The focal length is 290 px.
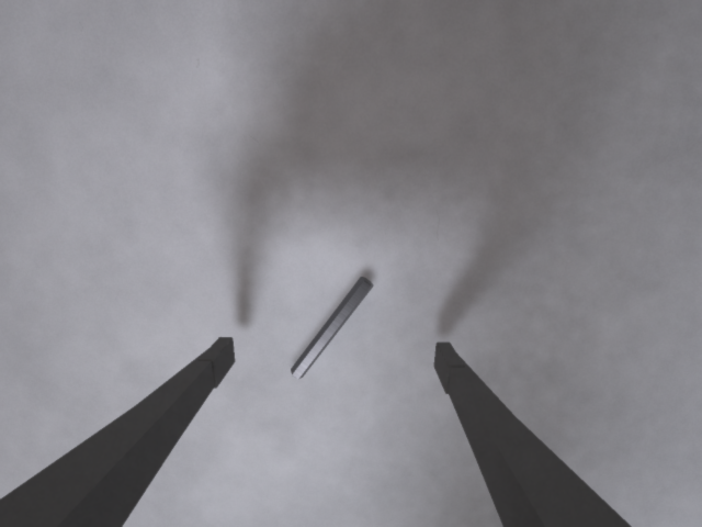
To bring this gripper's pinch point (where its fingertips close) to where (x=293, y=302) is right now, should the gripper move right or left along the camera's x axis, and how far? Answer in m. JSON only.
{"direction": "left", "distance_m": 0.023}

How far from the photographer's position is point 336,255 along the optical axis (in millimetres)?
155

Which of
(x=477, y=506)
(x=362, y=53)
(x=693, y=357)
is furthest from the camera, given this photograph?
(x=477, y=506)

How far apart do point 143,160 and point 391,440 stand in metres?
0.209

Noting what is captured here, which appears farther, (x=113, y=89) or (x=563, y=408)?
(x=563, y=408)

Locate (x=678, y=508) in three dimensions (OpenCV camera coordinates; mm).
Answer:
(205, 153, 182)

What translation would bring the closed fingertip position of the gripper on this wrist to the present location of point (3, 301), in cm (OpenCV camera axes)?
(-19.2, -2.4, 1.8)

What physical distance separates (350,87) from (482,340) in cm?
14.7

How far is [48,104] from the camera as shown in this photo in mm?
143

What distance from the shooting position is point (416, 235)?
0.494 ft

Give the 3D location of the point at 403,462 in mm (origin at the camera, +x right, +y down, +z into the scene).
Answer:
(33, 125, 183)

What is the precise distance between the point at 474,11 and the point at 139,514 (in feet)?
1.164

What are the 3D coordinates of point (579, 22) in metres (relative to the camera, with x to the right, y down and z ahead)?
(0.099, -0.105, 0.127)

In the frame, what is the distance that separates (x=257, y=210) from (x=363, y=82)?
8.0cm

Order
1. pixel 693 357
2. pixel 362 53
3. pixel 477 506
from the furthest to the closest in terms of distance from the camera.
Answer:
pixel 477 506, pixel 693 357, pixel 362 53

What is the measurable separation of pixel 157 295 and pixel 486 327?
0.184 m

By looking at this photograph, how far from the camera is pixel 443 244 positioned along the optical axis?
151 mm

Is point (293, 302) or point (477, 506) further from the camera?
point (477, 506)

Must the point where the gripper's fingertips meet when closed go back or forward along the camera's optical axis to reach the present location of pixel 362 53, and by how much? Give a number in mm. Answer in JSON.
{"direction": "back", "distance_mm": 18}

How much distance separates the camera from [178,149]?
0.146 m

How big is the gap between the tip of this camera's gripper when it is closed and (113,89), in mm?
168

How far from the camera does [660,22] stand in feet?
0.412

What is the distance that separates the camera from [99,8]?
0.436 ft

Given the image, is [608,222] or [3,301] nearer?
[608,222]

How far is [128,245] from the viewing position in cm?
15.8

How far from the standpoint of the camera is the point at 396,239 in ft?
0.497

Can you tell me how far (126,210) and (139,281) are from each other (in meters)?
0.039
